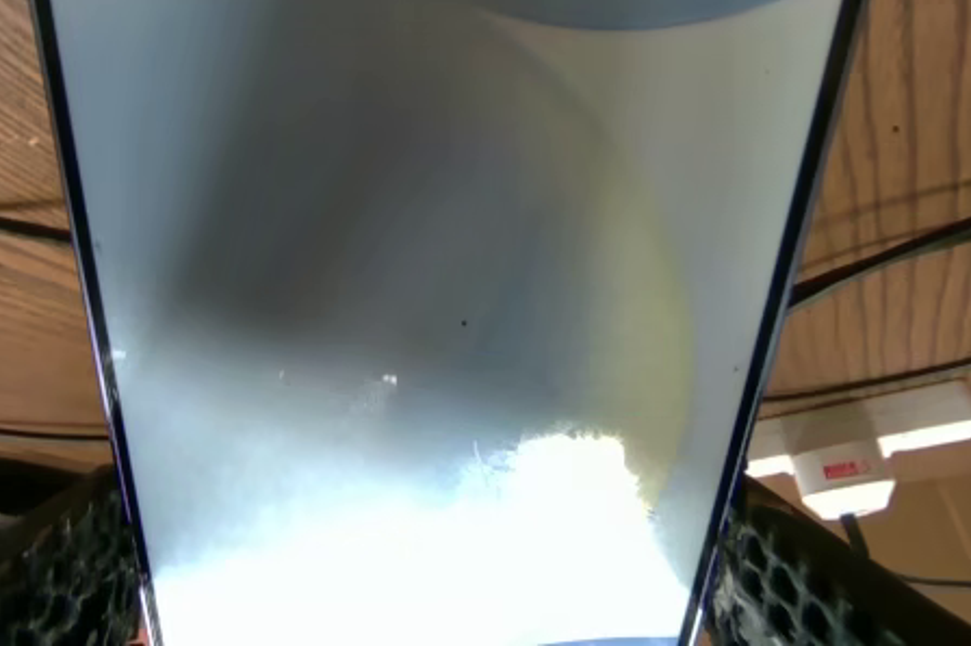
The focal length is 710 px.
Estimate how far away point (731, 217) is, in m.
0.074
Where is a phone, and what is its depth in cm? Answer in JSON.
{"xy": [445, 89], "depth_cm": 7.0}
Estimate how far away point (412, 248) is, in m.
0.076
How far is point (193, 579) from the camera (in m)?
0.093
